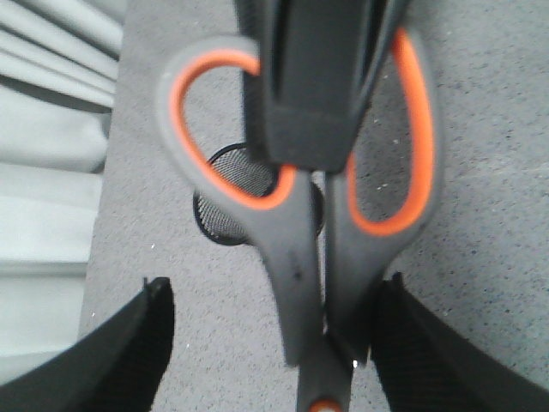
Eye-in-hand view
Q1. What is the scissors's position relative to the fingertips, in the tool frame? I need it in cm.
A1. right 1.3 cm, down 0.3 cm, back 0.7 cm

